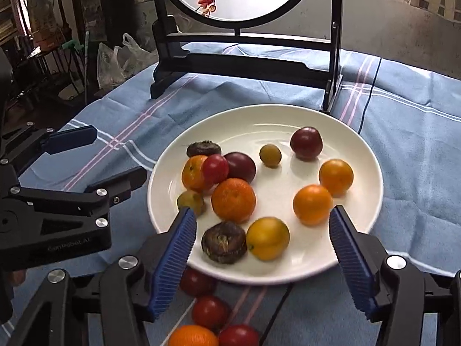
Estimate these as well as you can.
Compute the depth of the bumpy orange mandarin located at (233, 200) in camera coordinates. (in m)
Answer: 0.24
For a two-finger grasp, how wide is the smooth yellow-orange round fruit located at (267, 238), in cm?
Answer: 4
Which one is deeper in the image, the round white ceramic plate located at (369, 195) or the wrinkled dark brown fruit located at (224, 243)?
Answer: round white ceramic plate
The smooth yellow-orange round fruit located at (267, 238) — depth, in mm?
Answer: 207
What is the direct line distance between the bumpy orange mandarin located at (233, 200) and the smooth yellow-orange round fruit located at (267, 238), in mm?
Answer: 54
